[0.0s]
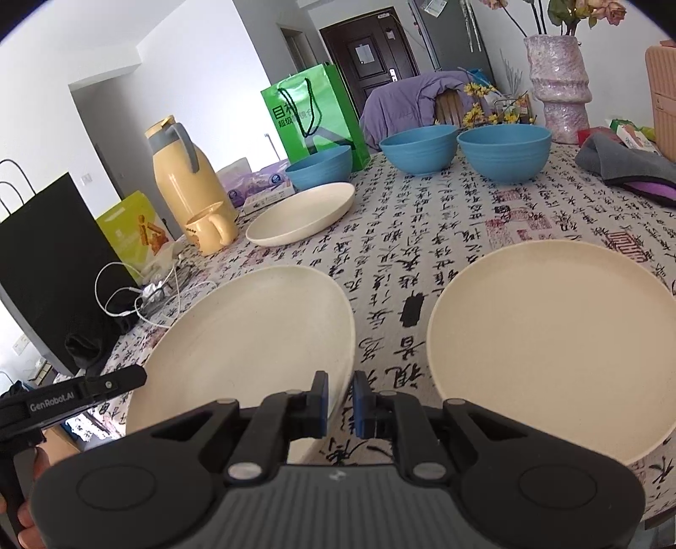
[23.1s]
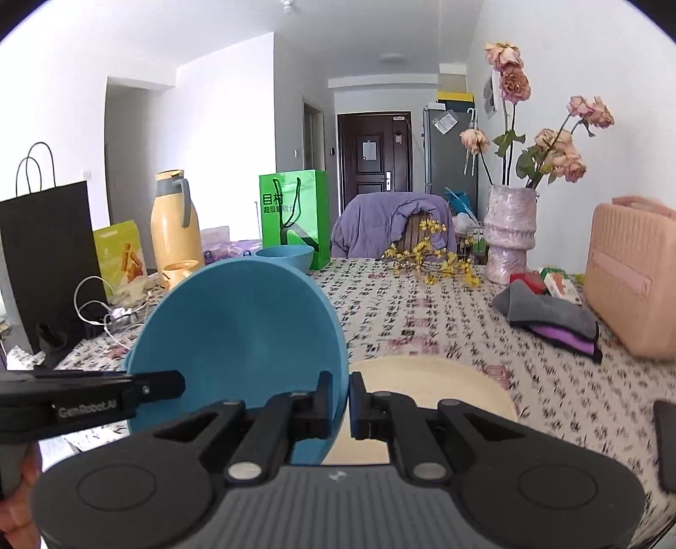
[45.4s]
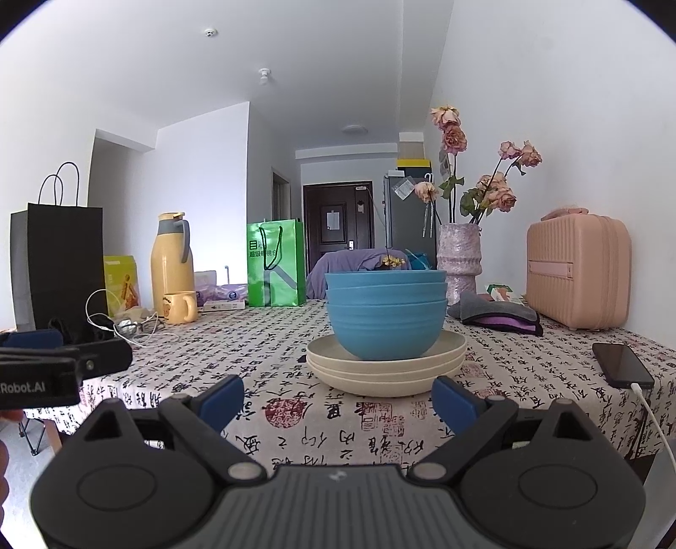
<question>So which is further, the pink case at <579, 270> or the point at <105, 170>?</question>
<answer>point at <105, 170></answer>
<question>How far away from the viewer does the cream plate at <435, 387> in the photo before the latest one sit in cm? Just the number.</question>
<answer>32.3</answer>
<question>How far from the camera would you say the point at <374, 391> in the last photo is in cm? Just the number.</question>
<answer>29.2</answer>
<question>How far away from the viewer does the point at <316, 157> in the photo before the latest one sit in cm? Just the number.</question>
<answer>404.5</answer>
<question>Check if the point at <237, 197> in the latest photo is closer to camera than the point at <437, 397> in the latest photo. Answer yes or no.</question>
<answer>No.</answer>
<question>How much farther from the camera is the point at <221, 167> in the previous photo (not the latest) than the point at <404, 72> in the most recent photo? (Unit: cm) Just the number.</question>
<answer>69.9</answer>
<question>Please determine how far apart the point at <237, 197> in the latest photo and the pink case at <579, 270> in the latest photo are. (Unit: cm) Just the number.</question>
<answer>313.8</answer>
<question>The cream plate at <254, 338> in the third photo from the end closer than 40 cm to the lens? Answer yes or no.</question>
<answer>Yes.</answer>
